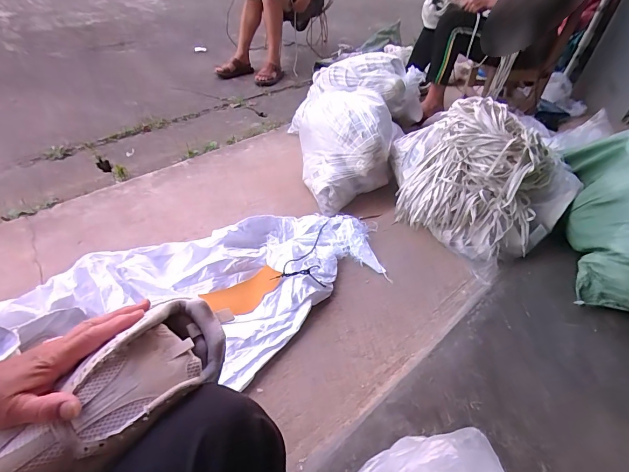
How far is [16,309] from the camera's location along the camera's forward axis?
2.730 feet

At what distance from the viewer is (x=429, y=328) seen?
0.909m

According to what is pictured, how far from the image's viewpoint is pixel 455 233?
108.8 cm

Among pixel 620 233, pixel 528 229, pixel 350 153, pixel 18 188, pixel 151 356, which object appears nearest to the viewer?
pixel 151 356

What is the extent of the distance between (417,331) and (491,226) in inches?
15.30

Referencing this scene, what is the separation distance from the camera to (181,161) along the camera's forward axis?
152.5cm

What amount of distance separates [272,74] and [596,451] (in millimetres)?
2399

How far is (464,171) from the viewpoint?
108.5cm

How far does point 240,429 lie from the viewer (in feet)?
1.061

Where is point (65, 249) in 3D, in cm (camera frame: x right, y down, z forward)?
(-76.7, 4.1, 112.4)

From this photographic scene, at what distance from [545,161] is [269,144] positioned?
1.090m

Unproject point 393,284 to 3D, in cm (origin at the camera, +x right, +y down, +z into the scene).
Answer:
(22.0, 13.5, 100.9)

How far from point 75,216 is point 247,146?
73.7 cm

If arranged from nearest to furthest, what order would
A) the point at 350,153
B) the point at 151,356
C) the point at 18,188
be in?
1. the point at 151,356
2. the point at 350,153
3. the point at 18,188

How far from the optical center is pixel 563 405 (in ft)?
2.548

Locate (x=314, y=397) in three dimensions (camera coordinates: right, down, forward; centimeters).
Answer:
(0.1, 34.2, 77.0)

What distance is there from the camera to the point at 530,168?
100.4 cm

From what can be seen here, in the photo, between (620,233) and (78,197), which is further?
(78,197)

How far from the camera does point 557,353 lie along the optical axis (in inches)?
34.04

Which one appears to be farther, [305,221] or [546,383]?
[305,221]

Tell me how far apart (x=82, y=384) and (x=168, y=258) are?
779 mm

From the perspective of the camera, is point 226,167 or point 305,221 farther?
point 226,167

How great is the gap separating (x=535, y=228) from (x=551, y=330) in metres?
0.292
